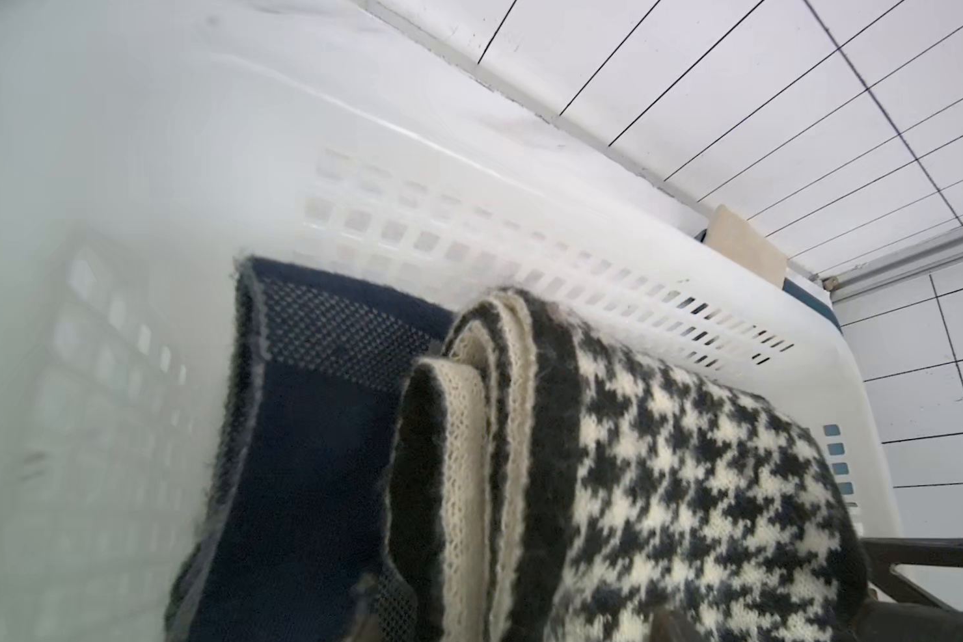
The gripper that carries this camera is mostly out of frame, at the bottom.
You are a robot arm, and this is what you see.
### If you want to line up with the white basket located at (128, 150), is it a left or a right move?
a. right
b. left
b

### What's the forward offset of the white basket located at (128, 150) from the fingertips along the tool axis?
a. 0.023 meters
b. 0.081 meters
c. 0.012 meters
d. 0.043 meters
a

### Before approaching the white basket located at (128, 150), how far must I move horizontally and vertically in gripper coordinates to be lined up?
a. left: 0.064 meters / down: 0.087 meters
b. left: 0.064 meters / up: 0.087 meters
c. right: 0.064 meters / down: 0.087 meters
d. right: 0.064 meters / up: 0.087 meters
b

